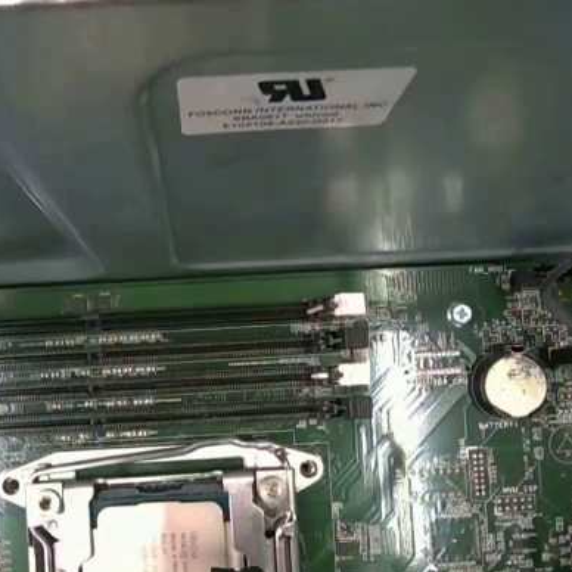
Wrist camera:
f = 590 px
The camera sees the round coin battery at a depth of 7.2 in.
The round coin battery has a width of 0.9 in.
The cpu cover is at a depth of 7.0 in.
